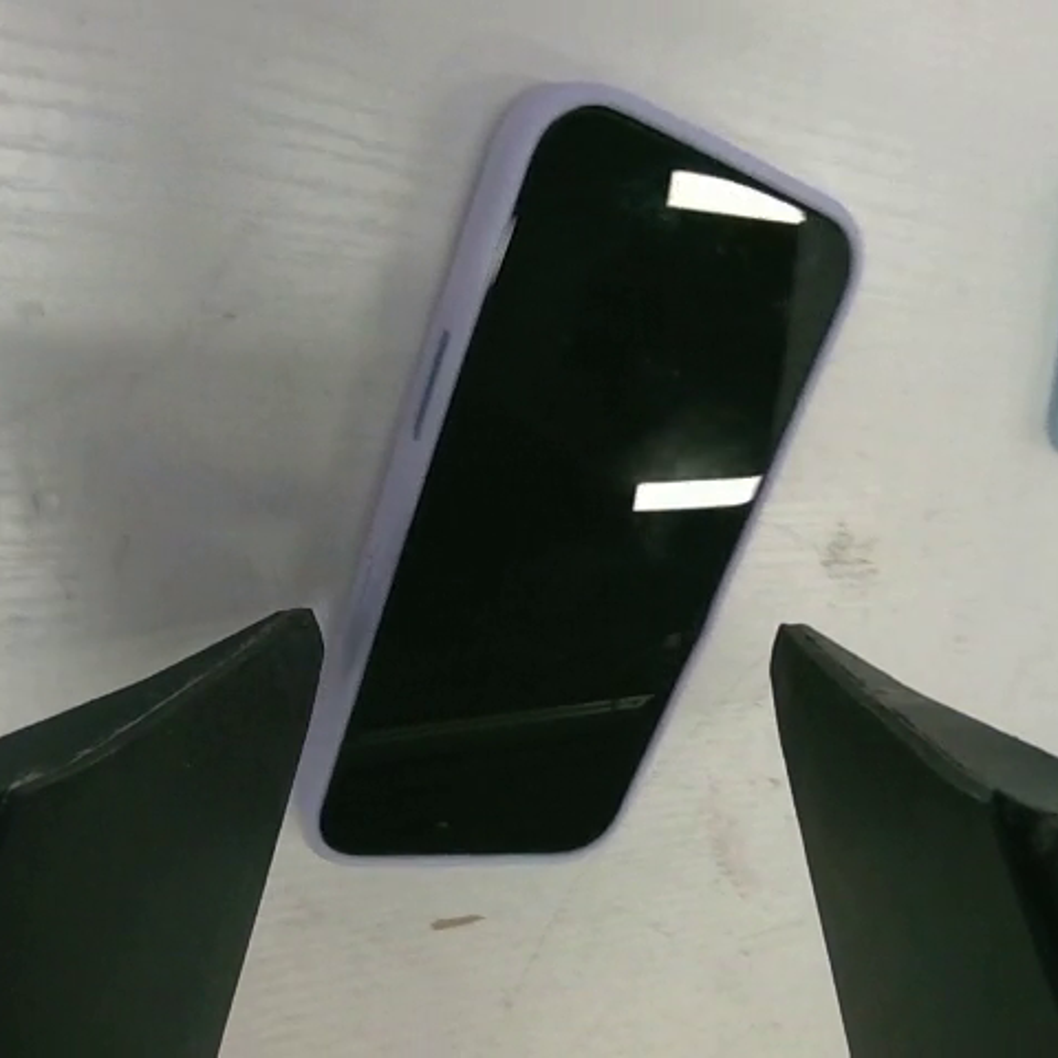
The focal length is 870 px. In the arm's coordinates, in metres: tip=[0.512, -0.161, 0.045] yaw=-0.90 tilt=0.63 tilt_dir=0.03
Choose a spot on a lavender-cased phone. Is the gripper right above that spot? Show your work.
Lavender-cased phone: at (587, 474)
Going straight down, the gripper lands at: (502, 589)
Gap right in the image ≈ 0.017 m
Gap up in the image ≈ 0.021 m
Image right, in the arm's axes = (cos(yaw), sin(yaw)) = (cos(-0.90), sin(-0.90)) = (0.622, -0.783)
Image up, in the arm's axes = (-sin(yaw), cos(yaw)) = (0.783, 0.622)
Move = gap right · image right + gap up · image up = 0.017 · (0.622, -0.783) + 0.021 · (0.783, 0.622) = (0.027, 0.000) m
New position = tip + move = (0.512, -0.161) + (0.027, 0.000) = (0.539, -0.161) m
Distance to move = √(0.027² + 0.000²) = 0.027 m
Lined up (within 0.02 m)? 0.027 ≥ 0.02, so no
